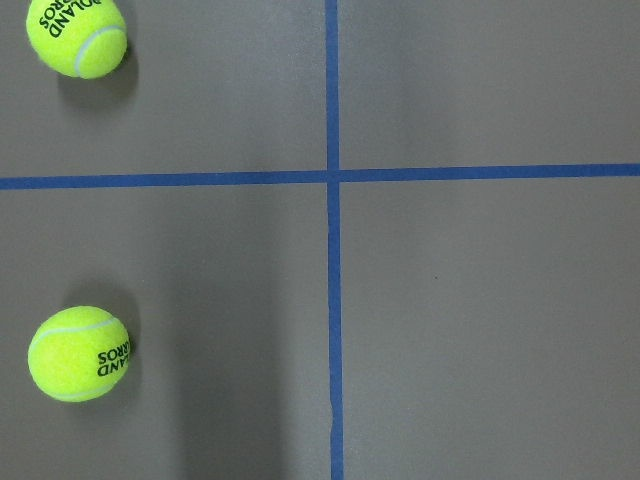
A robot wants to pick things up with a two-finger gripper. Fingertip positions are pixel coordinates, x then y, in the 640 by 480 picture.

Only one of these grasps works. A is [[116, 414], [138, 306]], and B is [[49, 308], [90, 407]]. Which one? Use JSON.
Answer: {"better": "B", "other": "slips"}

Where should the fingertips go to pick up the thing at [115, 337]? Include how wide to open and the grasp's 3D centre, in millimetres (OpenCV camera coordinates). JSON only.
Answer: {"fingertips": [[65, 294], [106, 407]], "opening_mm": 90, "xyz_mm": [-175, 84, 345]}

